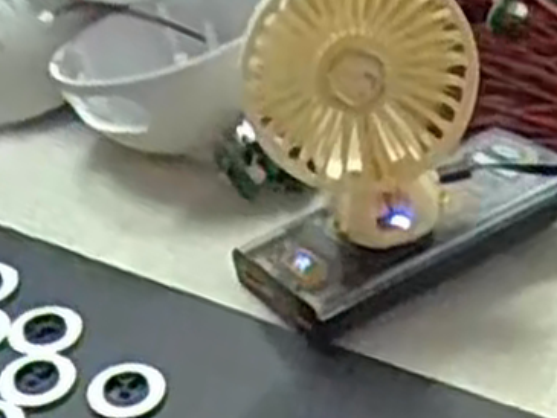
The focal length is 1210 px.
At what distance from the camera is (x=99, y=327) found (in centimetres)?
48.8

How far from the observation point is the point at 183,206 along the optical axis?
57.2 cm

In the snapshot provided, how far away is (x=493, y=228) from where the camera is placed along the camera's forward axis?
1.678 feet

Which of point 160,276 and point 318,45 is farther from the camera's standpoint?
point 160,276

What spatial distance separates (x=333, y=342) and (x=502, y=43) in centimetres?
20.7

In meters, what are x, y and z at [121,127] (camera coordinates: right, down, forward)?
(-0.073, -0.038, 0.574)

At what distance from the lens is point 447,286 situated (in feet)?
1.637

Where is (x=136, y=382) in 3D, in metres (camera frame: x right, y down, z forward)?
(-0.053, 0.065, 0.458)

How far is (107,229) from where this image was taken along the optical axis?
559mm

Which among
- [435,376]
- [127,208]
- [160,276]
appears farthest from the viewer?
[127,208]

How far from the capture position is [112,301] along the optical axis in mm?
502

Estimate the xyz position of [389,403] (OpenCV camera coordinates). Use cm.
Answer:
(4.2, 7.3, 44.8)

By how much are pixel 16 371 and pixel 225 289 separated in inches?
3.64

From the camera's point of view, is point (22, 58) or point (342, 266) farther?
point (22, 58)

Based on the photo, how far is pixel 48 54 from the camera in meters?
0.604

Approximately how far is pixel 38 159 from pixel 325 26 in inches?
7.69

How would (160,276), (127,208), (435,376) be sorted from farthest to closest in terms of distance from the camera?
(127,208), (160,276), (435,376)

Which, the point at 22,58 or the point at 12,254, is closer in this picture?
the point at 12,254

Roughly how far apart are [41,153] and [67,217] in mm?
52

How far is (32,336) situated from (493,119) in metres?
0.240

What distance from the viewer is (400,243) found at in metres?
0.487

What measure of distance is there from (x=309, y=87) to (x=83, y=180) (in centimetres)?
16.1

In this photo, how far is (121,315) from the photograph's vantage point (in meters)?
0.496
